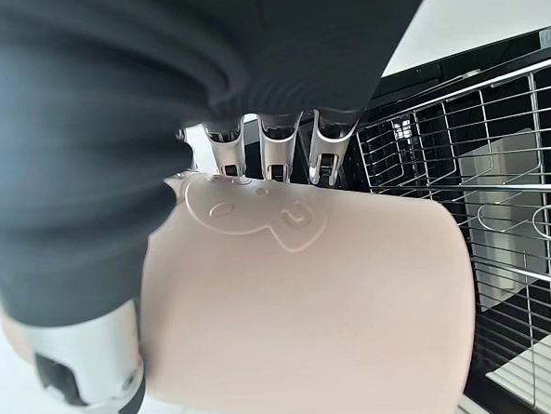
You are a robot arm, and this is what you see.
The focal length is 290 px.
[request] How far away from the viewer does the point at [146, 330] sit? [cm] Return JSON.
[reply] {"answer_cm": 9.4}
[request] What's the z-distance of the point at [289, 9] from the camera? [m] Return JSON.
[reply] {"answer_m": 0.056}
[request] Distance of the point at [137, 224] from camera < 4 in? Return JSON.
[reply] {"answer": true}
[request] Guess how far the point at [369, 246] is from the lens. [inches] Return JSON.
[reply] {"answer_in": 3.9}
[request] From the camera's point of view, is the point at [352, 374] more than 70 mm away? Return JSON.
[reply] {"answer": true}
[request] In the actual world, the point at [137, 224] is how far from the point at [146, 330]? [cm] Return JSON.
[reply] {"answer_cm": 4.8}
